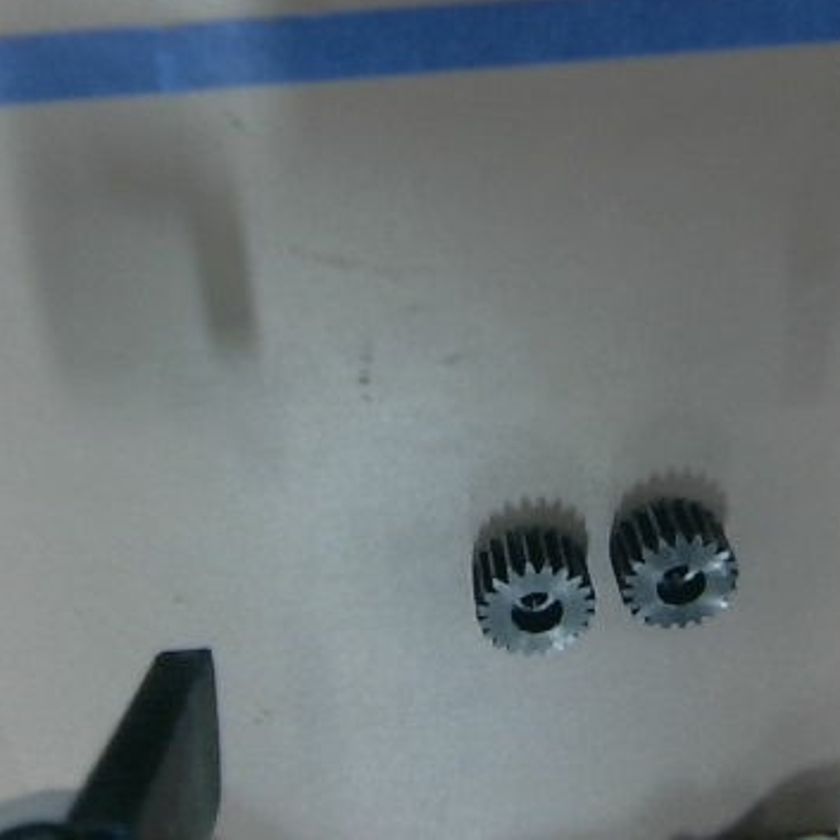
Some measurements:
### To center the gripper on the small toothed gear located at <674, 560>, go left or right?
right

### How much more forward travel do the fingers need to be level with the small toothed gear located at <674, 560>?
approx. 3.6 centimeters

